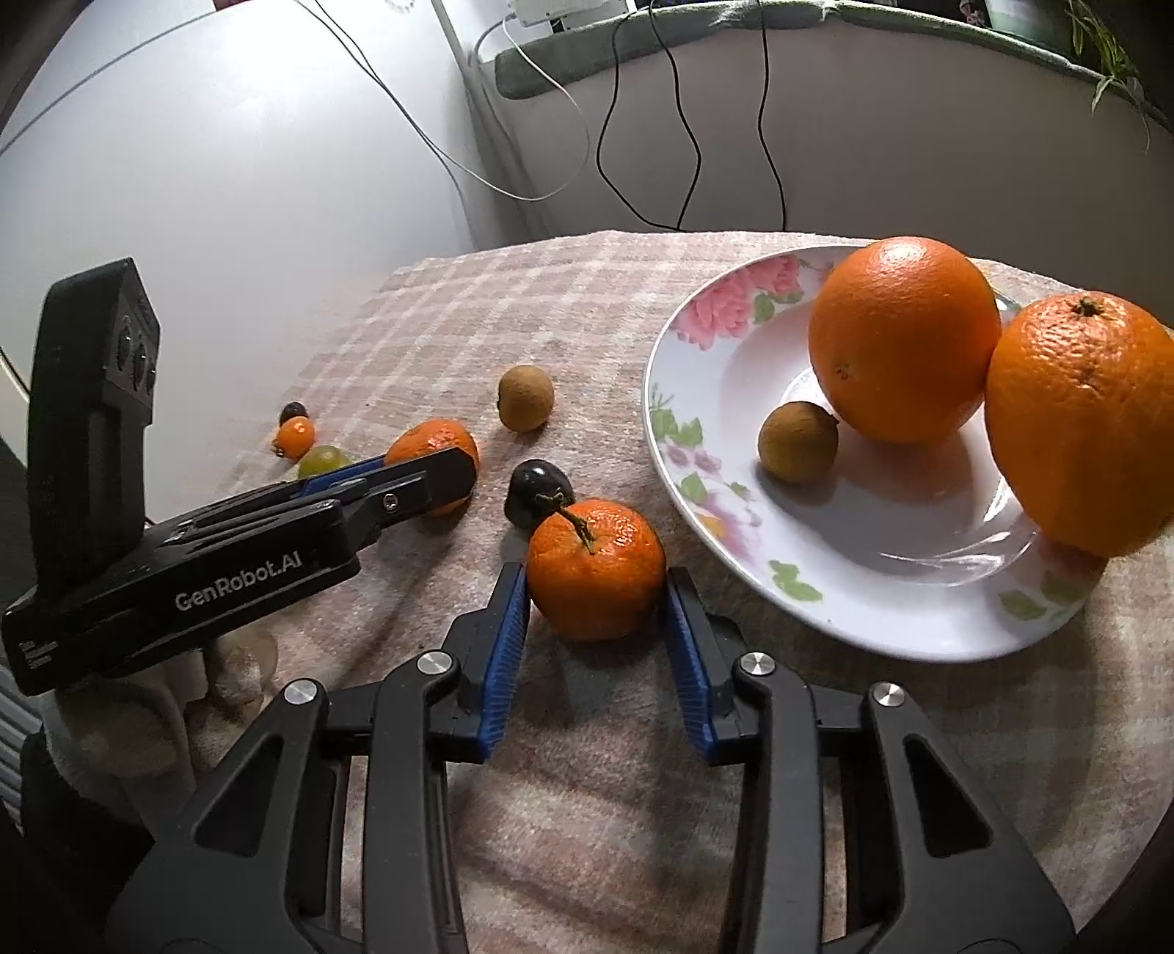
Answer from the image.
<question>For a two-finger grasp, how wide is the brown fruit at 523,389 in inches?</question>
<answer>In reality, the brown fruit at 523,389 is 0.9 inches wide.</answer>
<question>Range to the brown fruit at 523,389 in inches?</question>
<answer>Measured from the camera, the brown fruit at 523,389 is 7.2 inches away.</answer>
<question>How far is the brown fruit at 523,389 from the dark fruit at 540,488 in inches?</question>
<answer>Straight-line distance, the brown fruit at 523,389 to the dark fruit at 540,488: 2.0 inches.</answer>
<question>Tell me the distance from the camera to the dark fruit at 540,488. Measure in inches.</question>
<answer>Measured from the camera, the dark fruit at 540,488 is 5.9 inches away.</answer>
